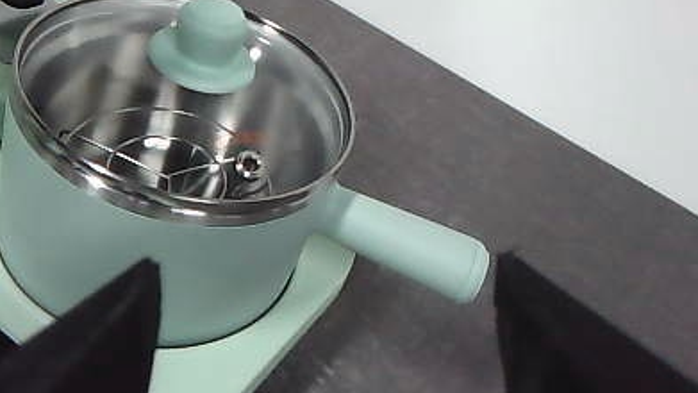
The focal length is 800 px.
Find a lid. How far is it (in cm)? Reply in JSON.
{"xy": [172, 102], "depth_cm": 43.0}
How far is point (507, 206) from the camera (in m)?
0.63
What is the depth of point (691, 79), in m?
0.67
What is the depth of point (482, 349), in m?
0.50
